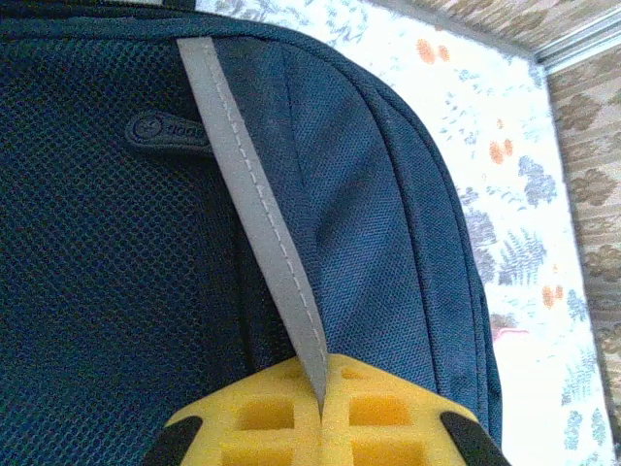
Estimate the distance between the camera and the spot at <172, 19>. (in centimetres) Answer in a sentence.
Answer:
It's roughly 10.1 cm from the lens.
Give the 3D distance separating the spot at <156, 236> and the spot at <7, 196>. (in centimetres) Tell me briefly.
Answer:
Around 3.7 cm, point to point.
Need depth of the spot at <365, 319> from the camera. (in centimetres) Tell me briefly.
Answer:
Looks like 11.5 cm.
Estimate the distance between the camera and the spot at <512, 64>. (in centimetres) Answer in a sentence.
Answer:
The spot at <512, 64> sits about 61.8 cm away.
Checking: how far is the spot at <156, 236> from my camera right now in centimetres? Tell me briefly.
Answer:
Close to 9.5 cm.
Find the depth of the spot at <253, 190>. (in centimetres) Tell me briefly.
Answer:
Around 7.9 cm.
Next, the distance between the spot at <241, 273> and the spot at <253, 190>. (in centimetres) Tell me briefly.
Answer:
Roughly 2.7 cm.
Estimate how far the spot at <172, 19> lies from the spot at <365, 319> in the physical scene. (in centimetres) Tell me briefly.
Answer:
Around 10.1 cm, point to point.
